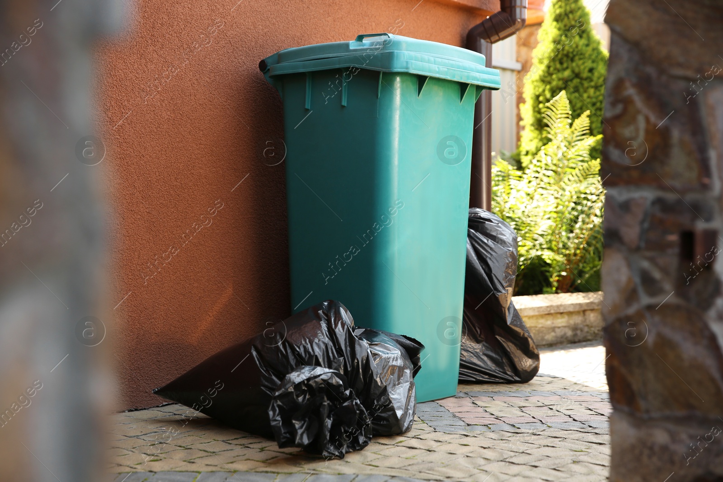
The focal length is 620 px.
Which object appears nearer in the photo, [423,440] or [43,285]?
[43,285]

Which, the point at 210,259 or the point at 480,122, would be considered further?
the point at 480,122

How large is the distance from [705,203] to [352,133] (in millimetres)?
1887

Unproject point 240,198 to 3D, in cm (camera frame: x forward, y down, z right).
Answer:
(350, -24, -68)

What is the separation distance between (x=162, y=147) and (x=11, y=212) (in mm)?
2723

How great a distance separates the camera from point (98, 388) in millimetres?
683

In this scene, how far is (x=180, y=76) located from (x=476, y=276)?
1979mm

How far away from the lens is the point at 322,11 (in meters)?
3.91

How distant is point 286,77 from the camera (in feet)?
10.8

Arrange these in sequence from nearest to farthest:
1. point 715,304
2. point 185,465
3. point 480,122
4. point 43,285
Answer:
point 43,285 → point 715,304 → point 185,465 → point 480,122

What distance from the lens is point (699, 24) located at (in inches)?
56.6

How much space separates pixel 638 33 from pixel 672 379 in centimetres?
83

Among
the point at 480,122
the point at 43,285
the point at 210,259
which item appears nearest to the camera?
the point at 43,285

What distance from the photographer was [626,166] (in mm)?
1533

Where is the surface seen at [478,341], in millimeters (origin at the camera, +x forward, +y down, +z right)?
(3746, 602, 704)

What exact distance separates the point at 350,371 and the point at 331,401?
0.74 feet

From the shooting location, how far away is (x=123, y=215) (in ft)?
10.1

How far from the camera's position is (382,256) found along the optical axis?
3029mm

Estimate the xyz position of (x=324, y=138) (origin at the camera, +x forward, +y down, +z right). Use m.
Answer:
(3.16, -0.52, -0.19)

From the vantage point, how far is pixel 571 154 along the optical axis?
233 inches

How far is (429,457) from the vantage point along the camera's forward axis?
7.69ft

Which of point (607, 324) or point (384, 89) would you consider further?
point (384, 89)

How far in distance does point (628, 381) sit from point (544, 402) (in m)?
1.80
